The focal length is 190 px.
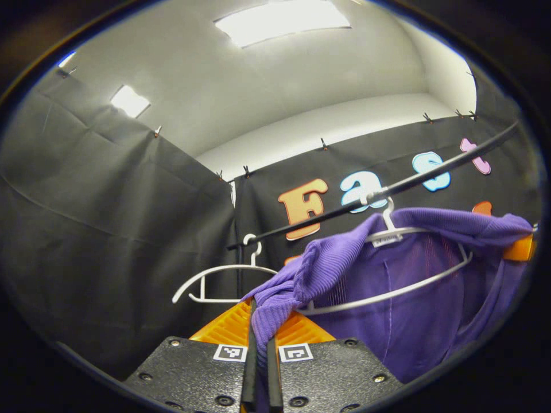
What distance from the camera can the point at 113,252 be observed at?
411 millimetres

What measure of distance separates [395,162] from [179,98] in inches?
78.06

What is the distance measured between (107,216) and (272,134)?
184.6 centimetres

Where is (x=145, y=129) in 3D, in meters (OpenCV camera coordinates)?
(-0.646, -0.445, 0.677)

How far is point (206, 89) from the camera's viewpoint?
54.28 inches

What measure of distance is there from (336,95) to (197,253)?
213.8 cm

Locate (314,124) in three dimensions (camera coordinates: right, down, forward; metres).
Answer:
(0.433, -1.000, 1.761)

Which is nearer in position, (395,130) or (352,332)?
(352,332)

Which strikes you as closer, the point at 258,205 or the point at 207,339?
the point at 207,339

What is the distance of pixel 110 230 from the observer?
1.398 ft

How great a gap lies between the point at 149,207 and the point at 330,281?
0.73 m

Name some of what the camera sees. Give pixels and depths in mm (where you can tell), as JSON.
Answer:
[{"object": "purple ribbed shirt", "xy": [414, 297]}, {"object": "black rail", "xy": [414, 180], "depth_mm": 224}]

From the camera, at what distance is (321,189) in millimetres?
903

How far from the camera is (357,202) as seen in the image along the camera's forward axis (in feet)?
0.95

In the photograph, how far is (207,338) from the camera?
7.1cm

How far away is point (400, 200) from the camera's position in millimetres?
671

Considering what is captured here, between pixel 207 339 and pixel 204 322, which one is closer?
pixel 207 339

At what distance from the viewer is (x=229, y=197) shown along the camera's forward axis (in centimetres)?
114.9
